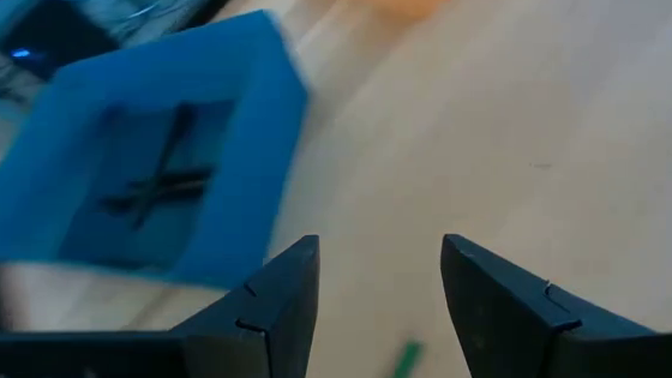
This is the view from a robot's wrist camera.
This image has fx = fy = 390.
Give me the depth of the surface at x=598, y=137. 20 centimeters
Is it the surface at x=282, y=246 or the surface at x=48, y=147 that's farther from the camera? The surface at x=48, y=147
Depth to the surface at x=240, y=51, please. 30 centimeters
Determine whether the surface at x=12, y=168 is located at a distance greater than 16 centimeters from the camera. Yes
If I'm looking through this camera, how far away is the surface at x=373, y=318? 21 centimeters
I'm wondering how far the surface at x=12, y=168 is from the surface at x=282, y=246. 26 centimeters
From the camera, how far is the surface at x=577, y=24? 24 centimeters
